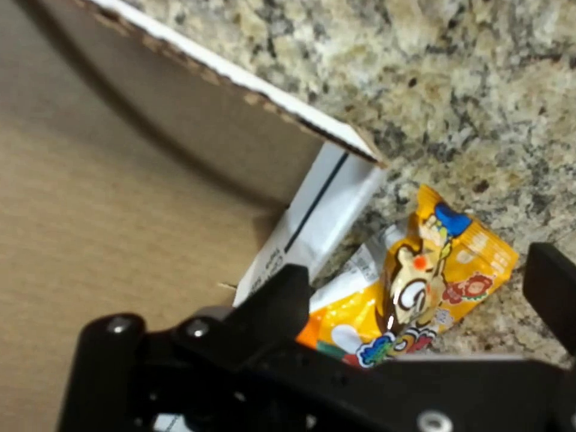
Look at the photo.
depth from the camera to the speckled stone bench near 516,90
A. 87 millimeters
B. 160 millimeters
B
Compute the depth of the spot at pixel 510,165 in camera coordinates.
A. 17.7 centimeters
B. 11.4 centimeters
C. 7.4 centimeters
A
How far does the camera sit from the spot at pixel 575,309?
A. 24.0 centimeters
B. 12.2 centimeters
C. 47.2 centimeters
B
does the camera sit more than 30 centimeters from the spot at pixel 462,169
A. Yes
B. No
B
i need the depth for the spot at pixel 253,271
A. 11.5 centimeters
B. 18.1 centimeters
B
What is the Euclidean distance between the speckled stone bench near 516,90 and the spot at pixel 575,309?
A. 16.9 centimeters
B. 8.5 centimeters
B
